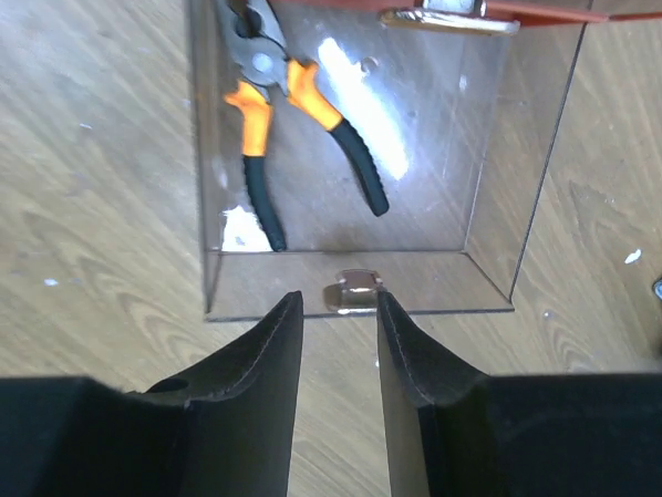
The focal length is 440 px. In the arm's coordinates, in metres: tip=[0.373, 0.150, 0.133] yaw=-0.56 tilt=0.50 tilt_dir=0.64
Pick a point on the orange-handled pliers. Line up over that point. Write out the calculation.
Orange-handled pliers: pixel (251, 32)
Where the gripper would land: (308, 199)
Error right in the picture ≈ -0.022 m
Error up in the picture ≈ 0.089 m
Picture right, in the arm's axes = (cos(yaw), sin(yaw)) = (cos(-0.56), sin(-0.56)) = (0.847, -0.531)
Picture up, in the arm's axes = (-sin(yaw), cos(yaw)) = (0.531, 0.847)
Move = error right × picture right + error up × picture up = -0.022 × (0.847, -0.531) + 0.089 × (0.531, 0.847) = (0.029, 0.087) m
New position = tip + move = (0.373, 0.150) + (0.029, 0.087) = (0.402, 0.237) m
Length of the move = √(0.029² + 0.087²) = 0.092 m
Lined up before moving (within 0.02 m)? 0.092 ≥ 0.02, so no
